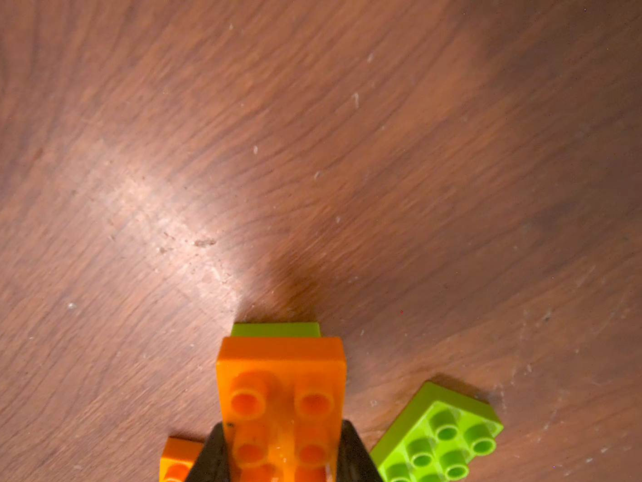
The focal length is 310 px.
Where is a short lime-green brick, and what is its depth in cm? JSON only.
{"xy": [274, 328], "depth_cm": 11.0}
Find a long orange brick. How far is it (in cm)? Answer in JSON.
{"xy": [280, 371], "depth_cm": 7.9}
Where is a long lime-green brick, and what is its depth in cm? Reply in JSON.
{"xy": [438, 449], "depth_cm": 12.3}
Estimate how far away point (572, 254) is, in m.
0.098
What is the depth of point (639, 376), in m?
0.118
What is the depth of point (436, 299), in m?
0.106
